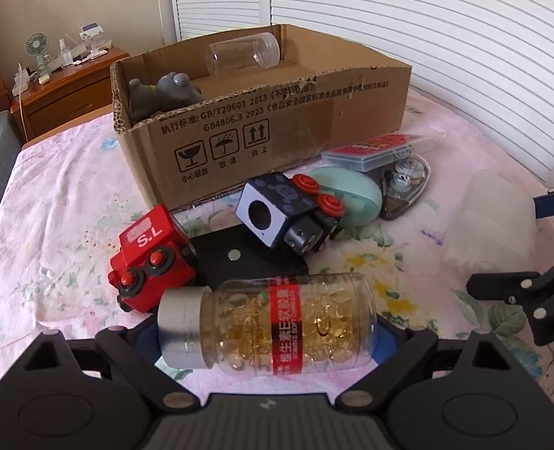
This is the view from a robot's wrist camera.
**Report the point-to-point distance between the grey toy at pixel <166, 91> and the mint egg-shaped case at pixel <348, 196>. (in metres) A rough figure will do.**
0.20m

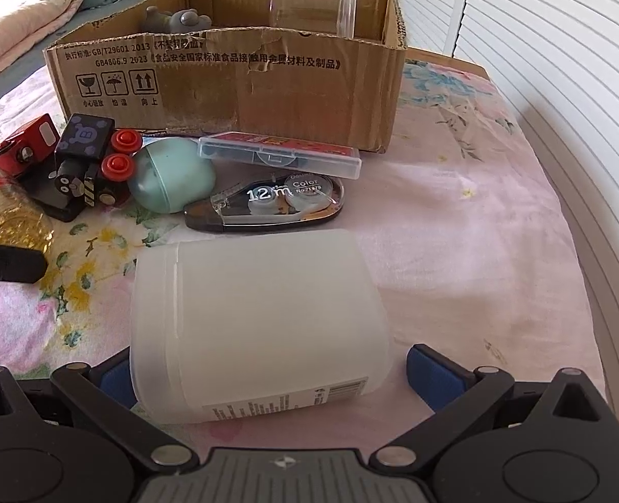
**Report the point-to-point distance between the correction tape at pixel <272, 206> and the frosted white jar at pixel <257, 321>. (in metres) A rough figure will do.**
0.09m

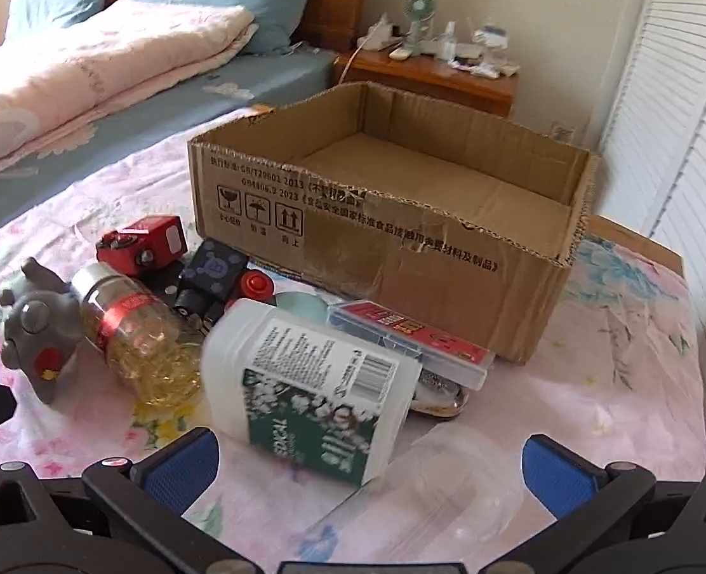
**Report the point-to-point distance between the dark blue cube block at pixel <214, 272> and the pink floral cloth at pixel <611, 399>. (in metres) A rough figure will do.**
0.24m

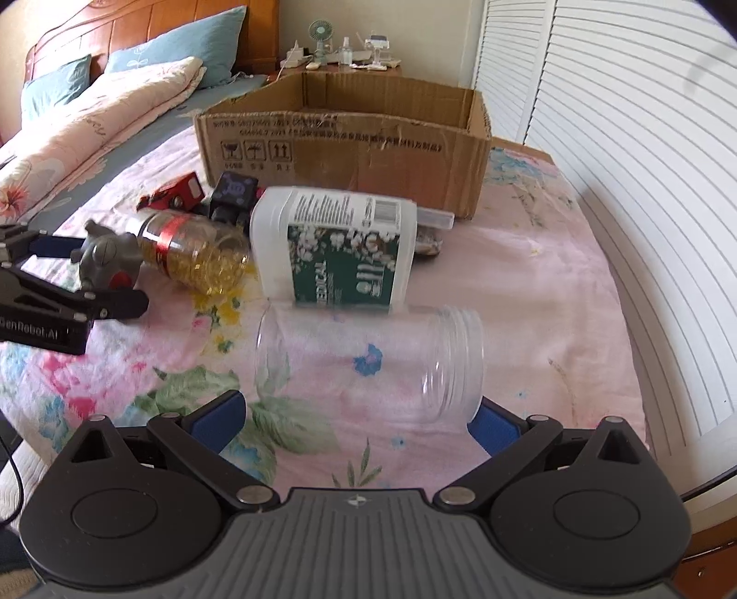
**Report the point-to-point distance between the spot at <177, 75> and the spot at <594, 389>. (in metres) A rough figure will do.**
1.27m

